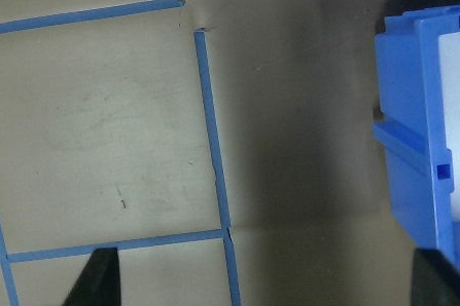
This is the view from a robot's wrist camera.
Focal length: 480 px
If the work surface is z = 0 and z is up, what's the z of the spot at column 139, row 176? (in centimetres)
0.0
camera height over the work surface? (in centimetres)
46.1
